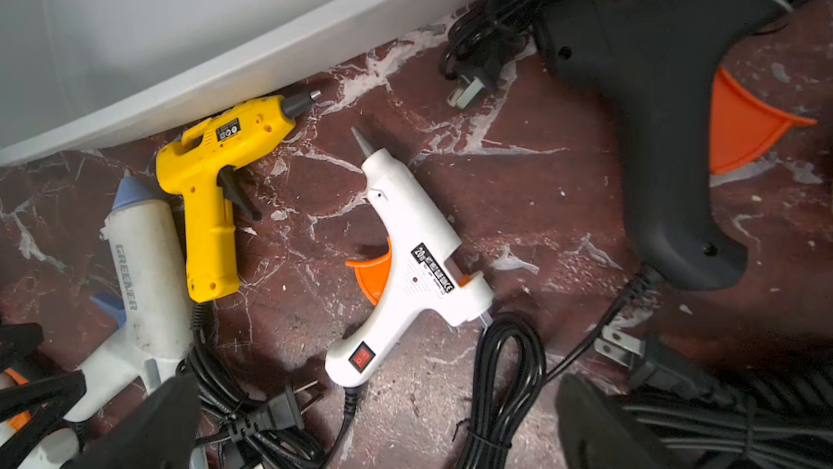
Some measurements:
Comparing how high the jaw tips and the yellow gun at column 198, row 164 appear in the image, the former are lower.
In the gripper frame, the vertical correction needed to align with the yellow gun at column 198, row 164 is 2 cm down.
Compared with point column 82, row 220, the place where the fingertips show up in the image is lower.
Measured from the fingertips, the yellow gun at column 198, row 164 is 22 cm away.
